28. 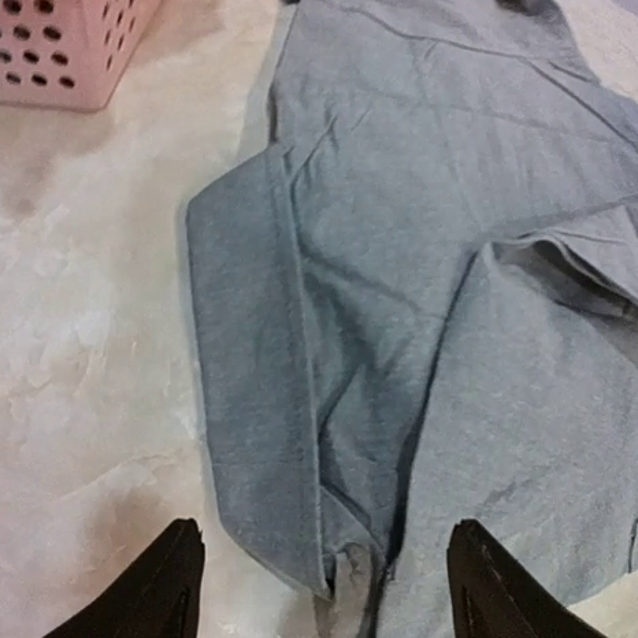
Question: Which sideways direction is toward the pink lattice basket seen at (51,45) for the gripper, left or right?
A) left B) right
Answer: A) left

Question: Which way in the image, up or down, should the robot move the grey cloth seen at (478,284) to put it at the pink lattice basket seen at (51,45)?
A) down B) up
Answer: B) up

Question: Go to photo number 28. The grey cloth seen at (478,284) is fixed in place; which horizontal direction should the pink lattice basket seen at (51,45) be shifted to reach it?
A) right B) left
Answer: A) right

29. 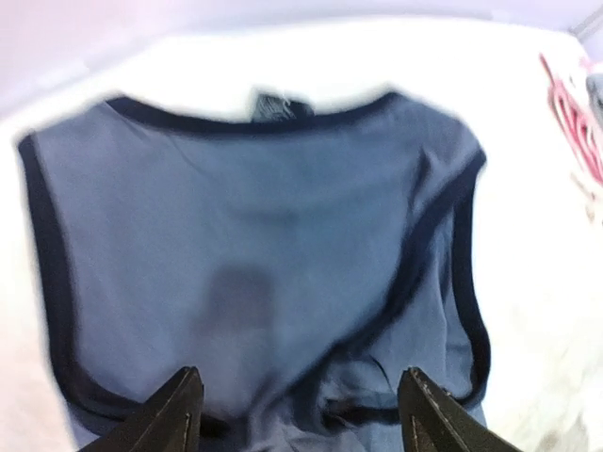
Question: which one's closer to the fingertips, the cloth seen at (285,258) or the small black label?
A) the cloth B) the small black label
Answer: A) the cloth

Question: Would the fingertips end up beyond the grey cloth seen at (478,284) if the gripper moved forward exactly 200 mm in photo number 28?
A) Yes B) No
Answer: A) Yes

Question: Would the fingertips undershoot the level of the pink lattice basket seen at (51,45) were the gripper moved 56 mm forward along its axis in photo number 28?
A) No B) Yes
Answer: B) Yes

